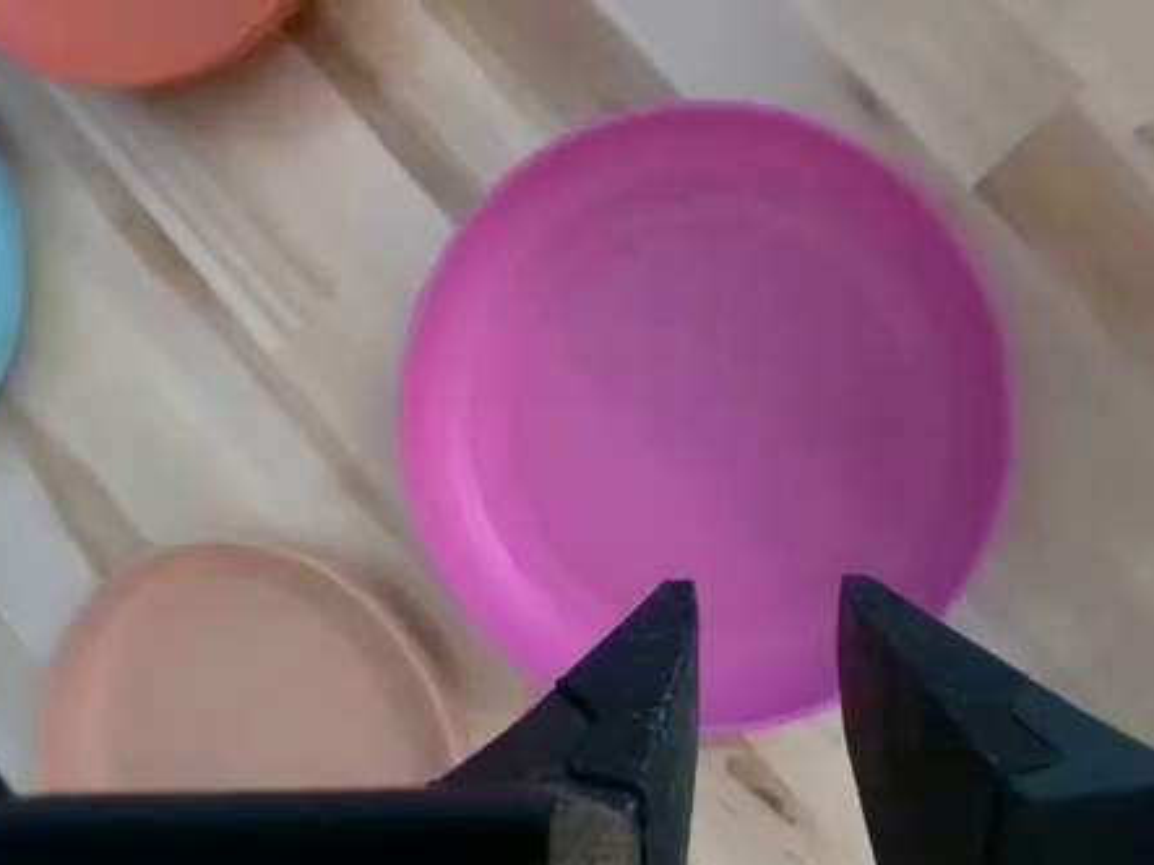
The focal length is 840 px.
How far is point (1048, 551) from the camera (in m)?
0.268
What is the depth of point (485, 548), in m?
0.295
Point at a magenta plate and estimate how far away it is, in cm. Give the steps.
Pixel: (702, 392)
Edges: (416, 314), (1001, 503)
Apparent size = sqrt((1001 - 416)^2 + (503 - 314)^2) = 615 px
Physical size: about 19.7 cm
Depth = focal length * physical size / apparent size = 840 * 19.7 / 615 = 26.9 cm
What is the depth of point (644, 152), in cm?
27.0
